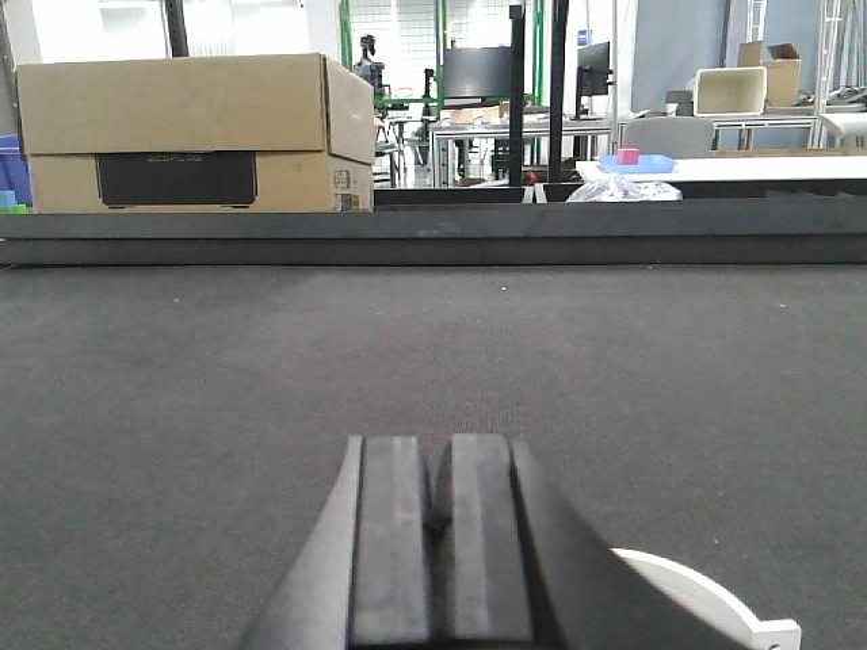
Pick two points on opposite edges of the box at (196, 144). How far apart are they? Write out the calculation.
Real size: about 21.1 cm
Edges: (196, 59), (197, 211)
Size in pixels = sqrt((197 - 196)^2 + (211 - 59)^2) = 152 px
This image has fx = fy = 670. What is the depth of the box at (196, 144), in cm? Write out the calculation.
Distance from the camera = focal length * real size / size in pixels = 670 * 21.1 / 152 = 93.0 cm
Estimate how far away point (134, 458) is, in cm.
46.7
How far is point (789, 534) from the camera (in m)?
0.365
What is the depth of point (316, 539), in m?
0.089
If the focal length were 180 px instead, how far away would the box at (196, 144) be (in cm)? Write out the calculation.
Distance from the camera = focal length * real size / size in pixels = 180 * 21.1 / 152 = 25.0 cm
